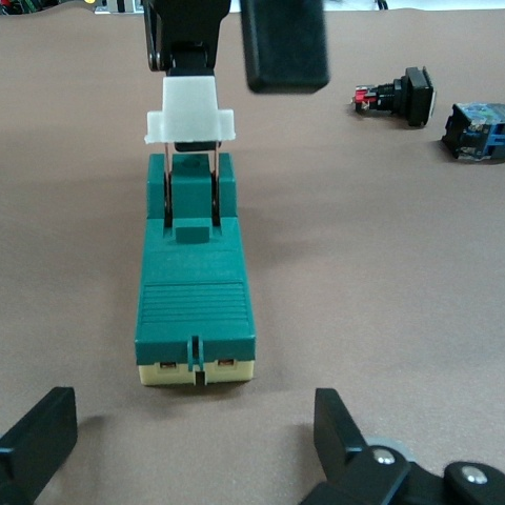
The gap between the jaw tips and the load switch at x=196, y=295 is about 5 centimeters.
